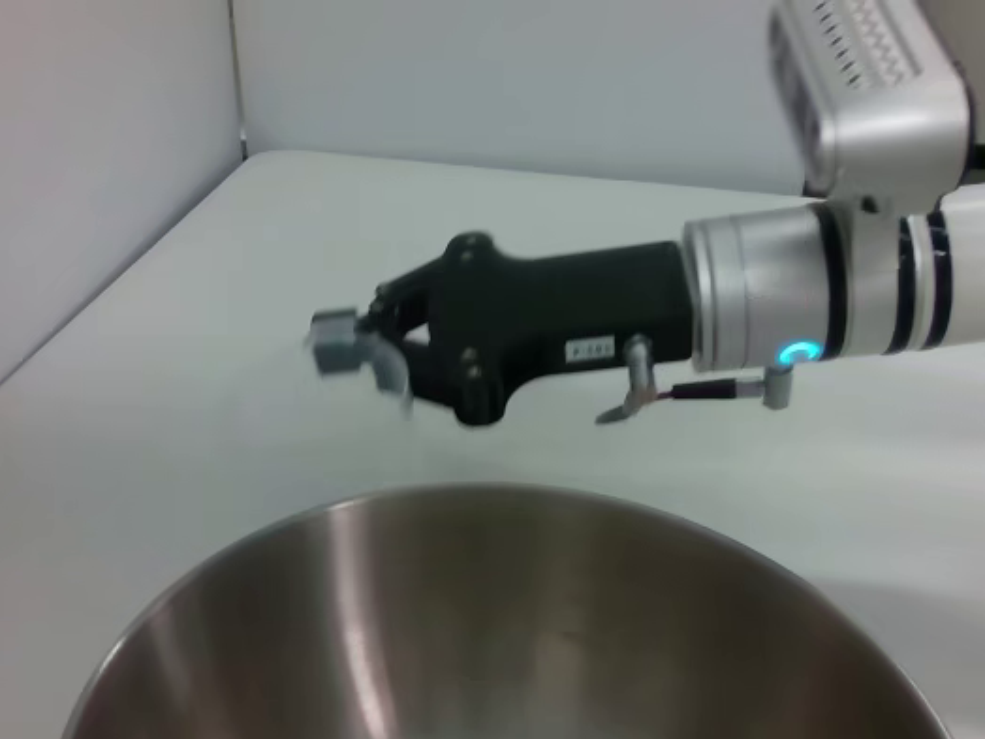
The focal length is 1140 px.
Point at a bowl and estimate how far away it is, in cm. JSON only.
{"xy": [591, 634], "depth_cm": 37.3}
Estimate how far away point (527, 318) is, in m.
0.387
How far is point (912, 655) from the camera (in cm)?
42.3
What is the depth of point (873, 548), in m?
0.470
